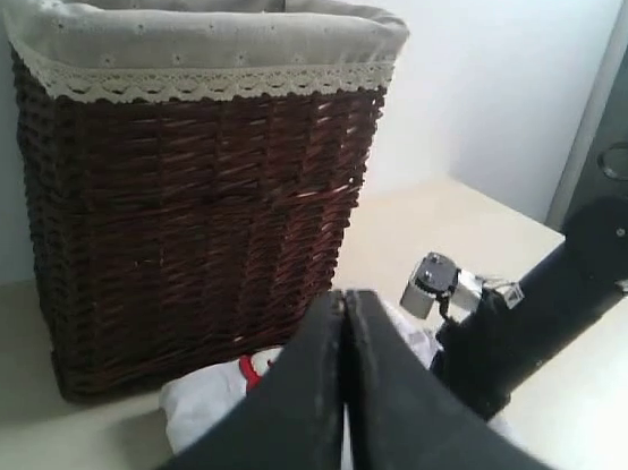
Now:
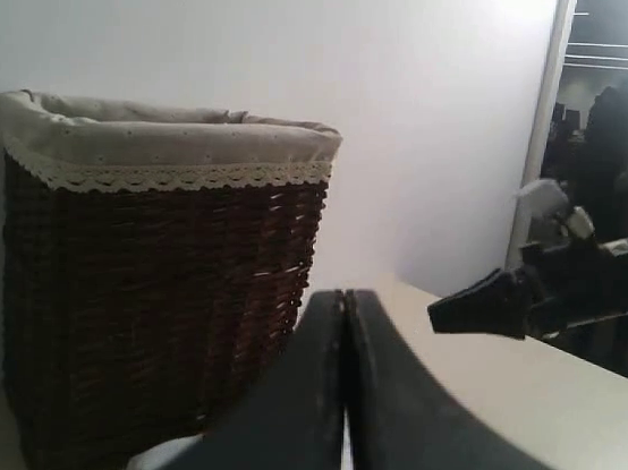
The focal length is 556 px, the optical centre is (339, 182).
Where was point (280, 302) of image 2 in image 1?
[326, 224]
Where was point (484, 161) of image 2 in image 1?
[560, 47]
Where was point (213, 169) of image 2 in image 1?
[248, 73]
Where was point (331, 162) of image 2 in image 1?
[394, 63]
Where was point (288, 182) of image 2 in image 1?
[339, 89]
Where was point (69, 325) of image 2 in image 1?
[88, 251]
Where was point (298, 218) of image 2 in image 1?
[350, 130]
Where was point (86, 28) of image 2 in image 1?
out of view
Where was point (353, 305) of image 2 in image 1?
on the gripper
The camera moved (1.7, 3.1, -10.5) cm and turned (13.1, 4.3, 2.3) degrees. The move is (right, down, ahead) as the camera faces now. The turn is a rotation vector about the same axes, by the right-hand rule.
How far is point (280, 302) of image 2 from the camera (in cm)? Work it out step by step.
Same point in image 1: (326, 224)
Lens distortion: small
With the camera's turn undone = (326, 224) rotated by (-13.1, -4.3, -2.3) degrees = (287, 358)
Parallax in y = 358 - 302 = 56 px
Pixels from centre = 358 - 182 = 176 px
Depth = (focal length · move down - pixels from centre · move ahead) / parallax = (556 · 3.1 - 176 · (-10.5)) / 56 = (1723.6 - (-1848)) / 56 = 3571.6 / 56 = 63.8 cm
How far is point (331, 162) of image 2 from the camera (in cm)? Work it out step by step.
Same point in image 1: (394, 63)
Lens distortion: small
With the camera's turn undone = (394, 63) rotated by (-13.1, -4.3, -2.3) degrees = (349, 191)
Parallax in y = 191 - 162 = 29 px
Pixels from centre = 191 - 182 = 9 px
Depth = (focal length · move down - pixels from centre · move ahead) / parallax = (556 · 3.1 - 9 · (-10.5)) / 29 = (1723.6 - (-94.5)) / 29 = 1818.1 / 29 = 62.7 cm
